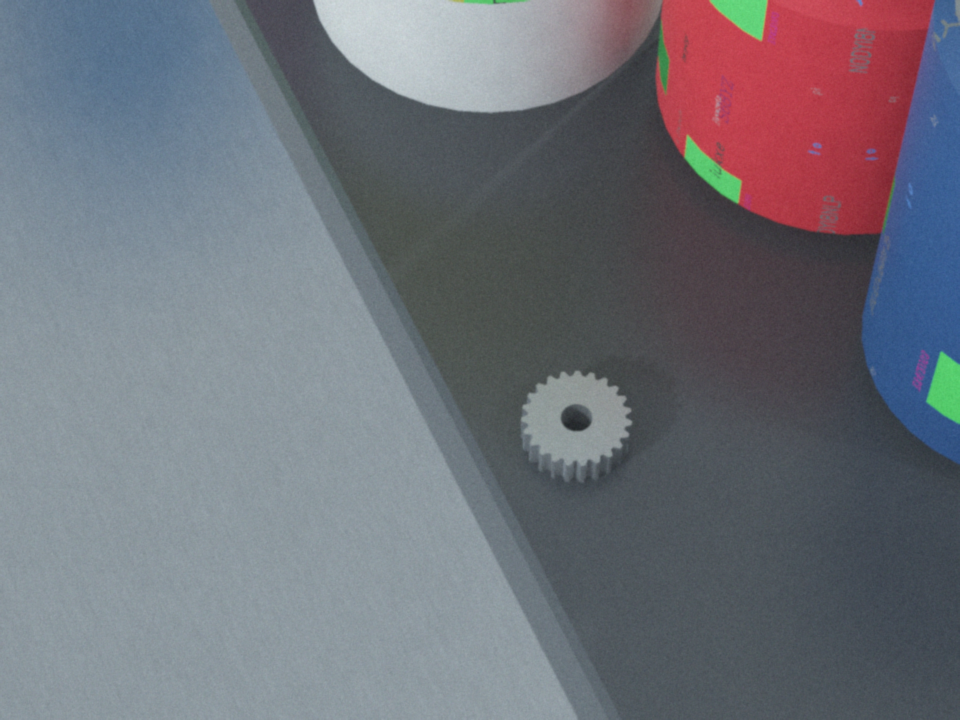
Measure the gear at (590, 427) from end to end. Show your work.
Real size ≈ 2.4 cm
Opposite edges: (521, 423), (630, 430)
Size in the image = √((630 - 521)² + (430 - 423)²) = 109 px
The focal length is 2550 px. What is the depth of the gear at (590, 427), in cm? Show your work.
Distance from the camera = focal length × real size / size in the image = 2550 × 2.4 / 109 = 56.1 cm
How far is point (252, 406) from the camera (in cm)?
134.7
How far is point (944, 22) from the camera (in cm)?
47.4
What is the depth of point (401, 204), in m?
0.594
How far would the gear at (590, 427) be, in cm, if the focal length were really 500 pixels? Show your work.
Distance from the camera = focal length × real size / size in the image = 500 × 2.4 / 109 = 11.0 cm
